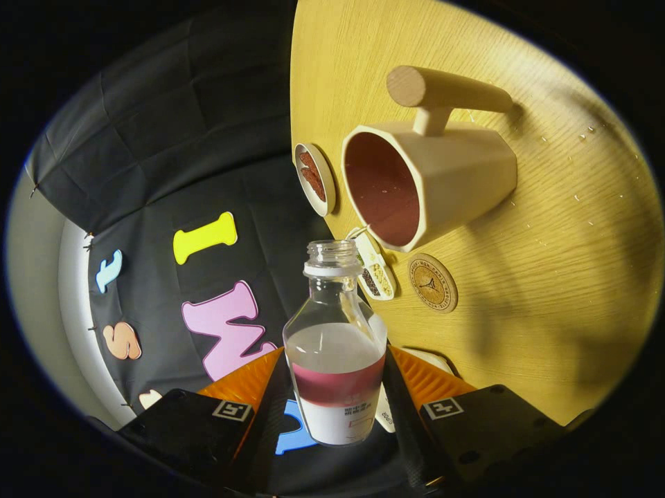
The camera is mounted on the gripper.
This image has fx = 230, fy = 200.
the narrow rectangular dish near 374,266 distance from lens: 42.4 cm
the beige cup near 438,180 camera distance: 8.5 cm
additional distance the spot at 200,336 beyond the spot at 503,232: 45.3 cm
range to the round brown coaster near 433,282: 27.9 cm
